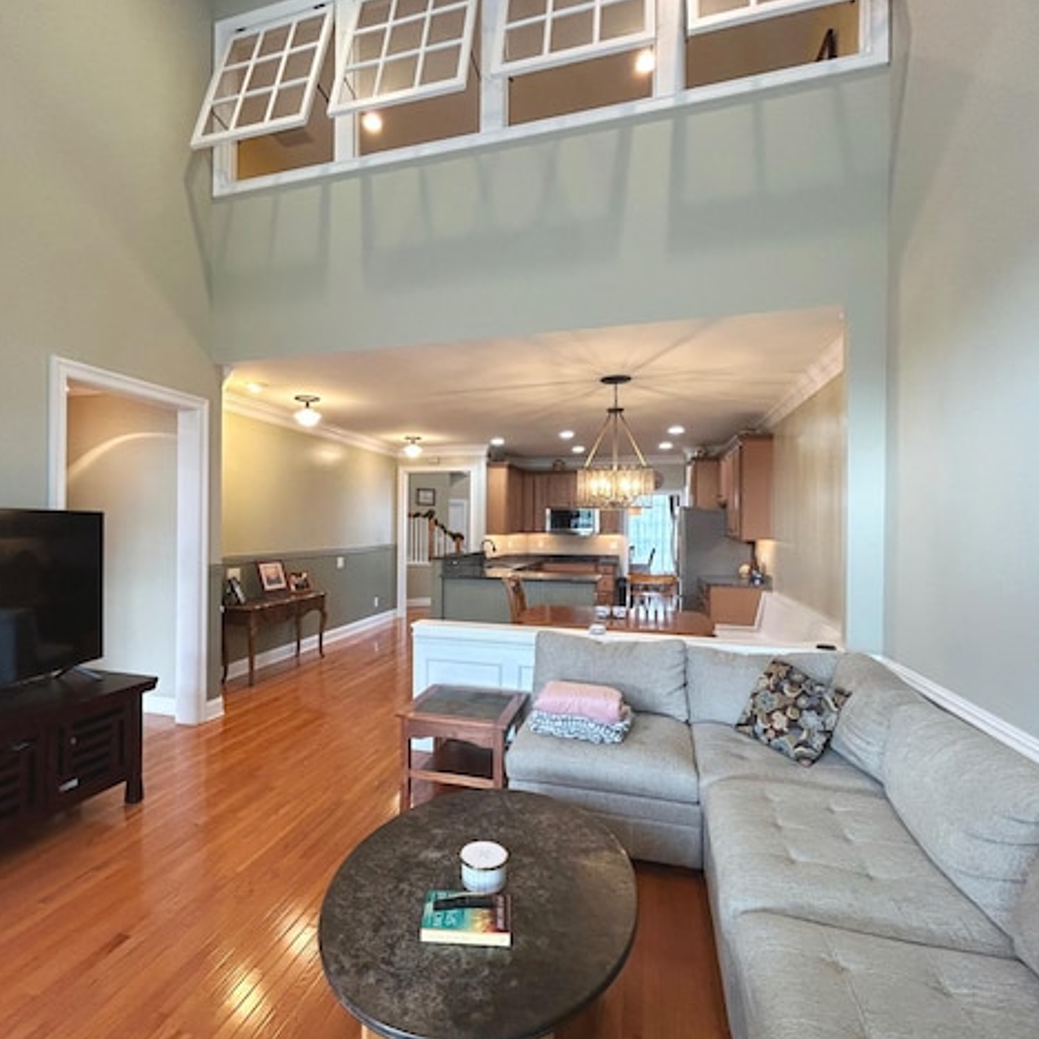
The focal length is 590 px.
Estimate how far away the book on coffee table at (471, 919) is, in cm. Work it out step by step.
Edges: (421, 918), (511, 922)
Real size ≈ 20.8 cm
Size in pixels = √((511 − 421)² + (922 − 918)²) = 90 px
Distance = focal length × real size / size in pixels = 590 × 20.8 / 90 = 136.4 cm
